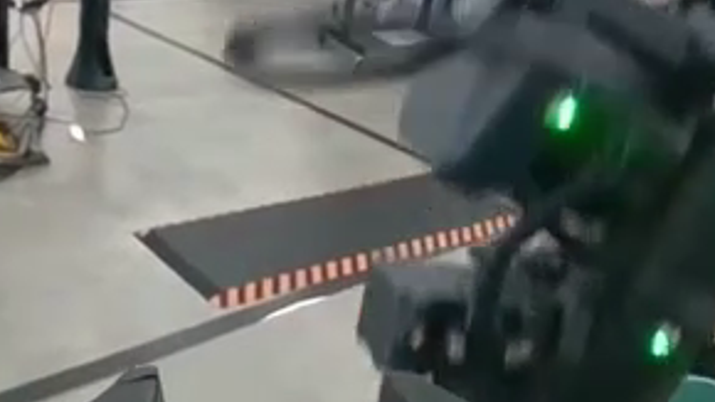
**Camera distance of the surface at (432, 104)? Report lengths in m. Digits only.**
0.27

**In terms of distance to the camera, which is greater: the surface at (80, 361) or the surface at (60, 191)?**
surface at (60, 191)

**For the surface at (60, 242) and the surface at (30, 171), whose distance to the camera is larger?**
surface at (30, 171)

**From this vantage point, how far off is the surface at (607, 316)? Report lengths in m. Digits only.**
0.28

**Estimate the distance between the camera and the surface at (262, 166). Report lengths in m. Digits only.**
3.23

